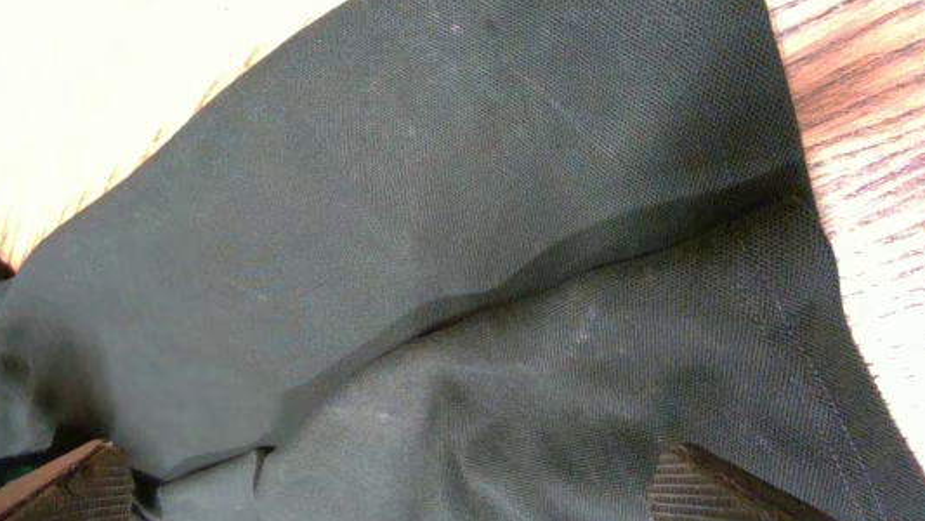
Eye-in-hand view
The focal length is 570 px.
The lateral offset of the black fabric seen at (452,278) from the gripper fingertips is 1.9 cm right.
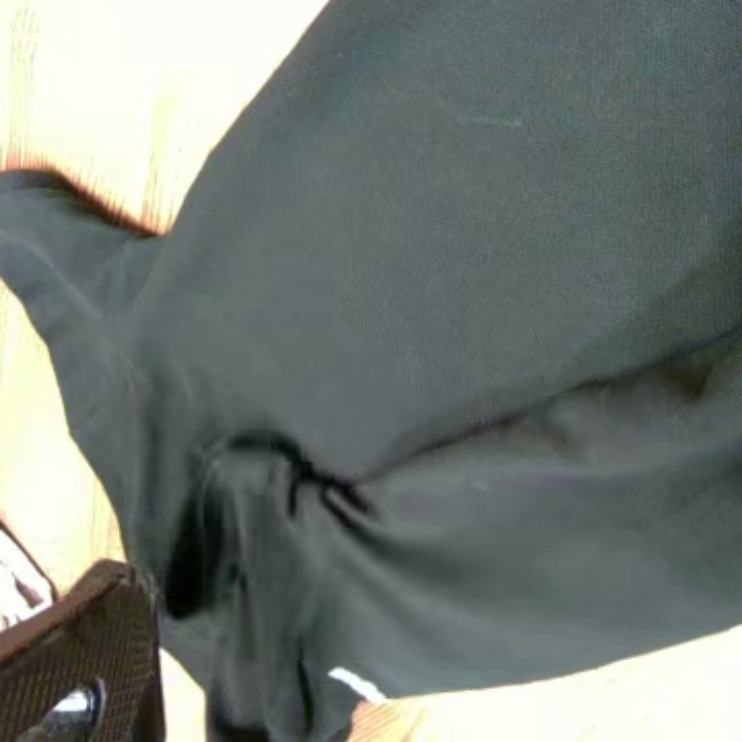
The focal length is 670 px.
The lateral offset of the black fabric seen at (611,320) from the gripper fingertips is 4.8 cm right.
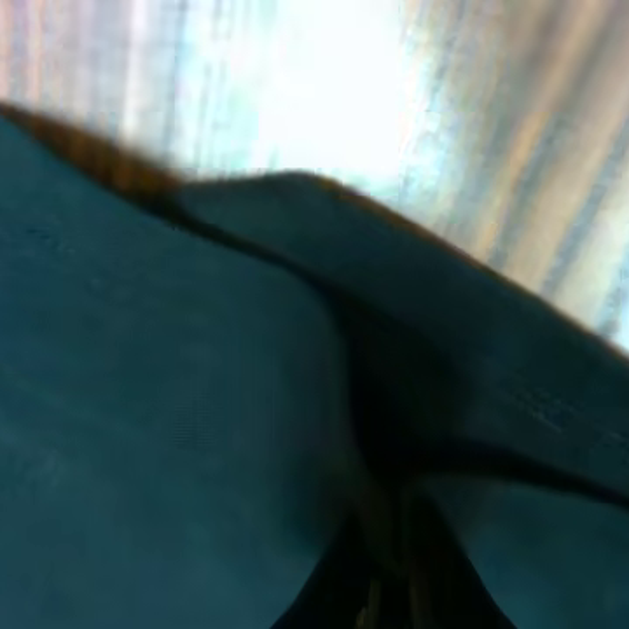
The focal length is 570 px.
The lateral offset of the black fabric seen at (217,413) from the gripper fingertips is 3.7 cm left.
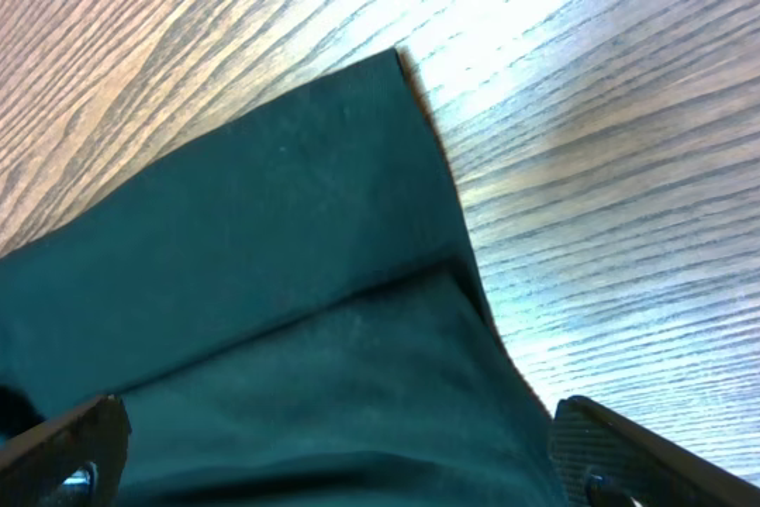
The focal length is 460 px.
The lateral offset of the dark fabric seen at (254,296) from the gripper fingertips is 4.7 cm left.
